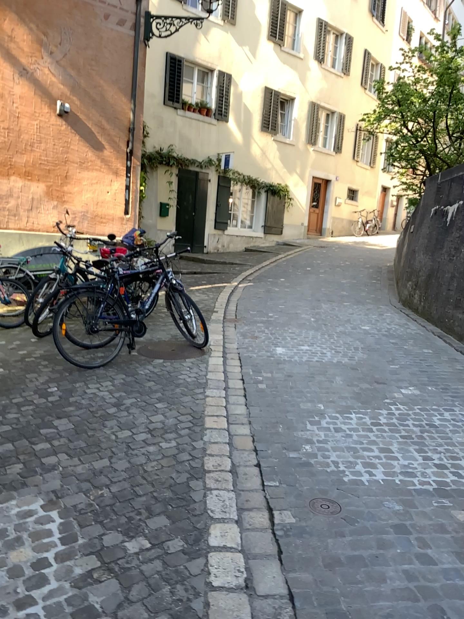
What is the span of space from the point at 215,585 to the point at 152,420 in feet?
5.29

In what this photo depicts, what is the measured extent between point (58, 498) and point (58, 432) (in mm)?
814

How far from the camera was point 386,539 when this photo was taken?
2.36m

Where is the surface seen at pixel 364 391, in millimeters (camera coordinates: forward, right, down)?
(4328, 1101, 701)

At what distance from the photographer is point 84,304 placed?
15.6ft

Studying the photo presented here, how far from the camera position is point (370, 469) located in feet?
9.89

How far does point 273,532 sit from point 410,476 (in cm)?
101

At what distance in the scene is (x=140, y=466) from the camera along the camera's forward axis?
2.84 meters

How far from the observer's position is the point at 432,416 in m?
3.84

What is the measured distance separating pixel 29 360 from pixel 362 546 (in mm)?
3549

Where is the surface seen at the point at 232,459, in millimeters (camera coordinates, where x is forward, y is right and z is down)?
(3029, -6, 886)

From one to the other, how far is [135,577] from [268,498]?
2.83ft

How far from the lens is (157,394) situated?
156 inches

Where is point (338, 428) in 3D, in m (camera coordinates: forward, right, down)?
(3.58, 0.73, 0.83)

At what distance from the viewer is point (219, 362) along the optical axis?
484cm

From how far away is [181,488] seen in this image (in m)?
2.62

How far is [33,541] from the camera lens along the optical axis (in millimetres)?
2199

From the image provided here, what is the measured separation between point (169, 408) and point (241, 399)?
608 mm
